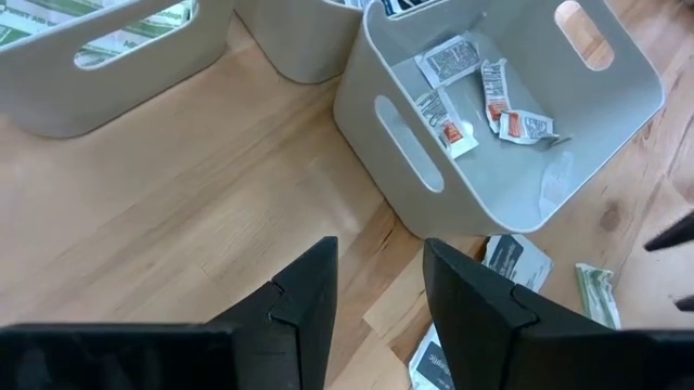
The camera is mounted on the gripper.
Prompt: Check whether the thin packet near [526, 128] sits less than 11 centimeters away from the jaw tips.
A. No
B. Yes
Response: A.

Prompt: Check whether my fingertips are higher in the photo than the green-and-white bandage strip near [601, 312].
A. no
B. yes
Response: B.

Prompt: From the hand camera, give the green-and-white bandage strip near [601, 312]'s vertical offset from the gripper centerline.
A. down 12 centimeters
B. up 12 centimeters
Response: A.

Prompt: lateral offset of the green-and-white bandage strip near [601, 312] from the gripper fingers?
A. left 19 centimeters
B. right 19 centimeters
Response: B.

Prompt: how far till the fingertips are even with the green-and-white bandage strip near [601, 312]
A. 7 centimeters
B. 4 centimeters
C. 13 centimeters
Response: C.

